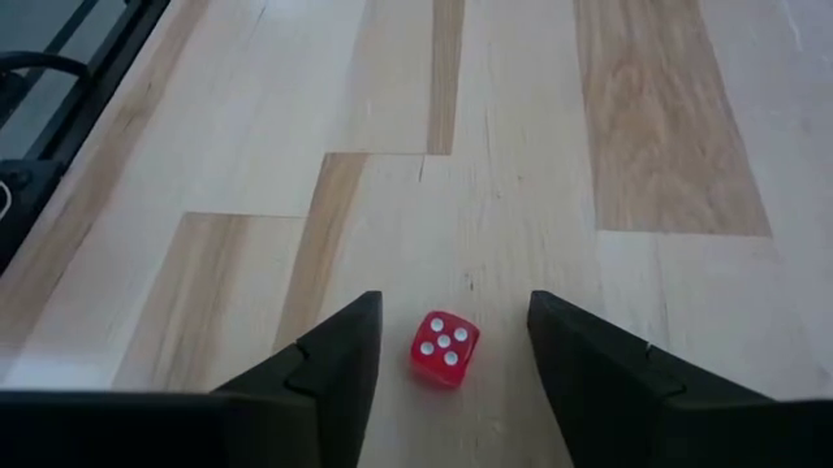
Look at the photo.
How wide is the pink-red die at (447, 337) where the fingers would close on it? 14 mm
